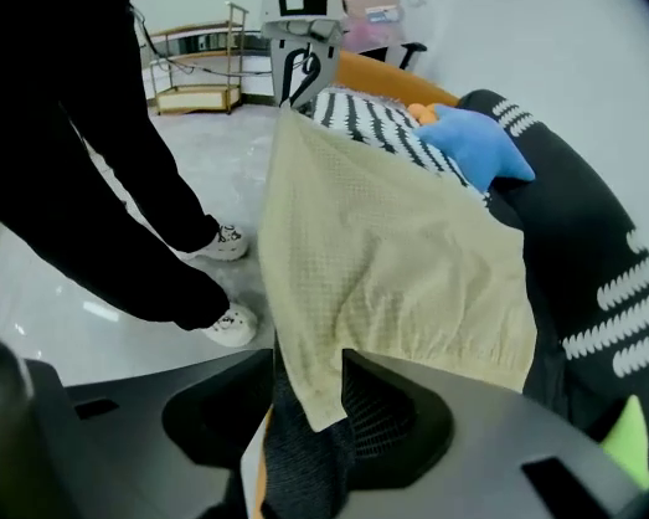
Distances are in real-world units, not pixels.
- point 365,90 to point 448,123 straight line: 38.4 centimeters
- camera distance point 176,107 minus point 365,90: 31.0 centimeters
- closer to viewer point 448,123 vs point 364,200: Point 364,200
- Distance (point 446,149, point 238,345): 76.0 centimeters
- true distance point 272,102 to point 364,200: 163.1 centimeters
- further back: point 272,102 or point 238,345: Point 272,102
- lens-to-point 446,149 distance: 42.4 centimeters
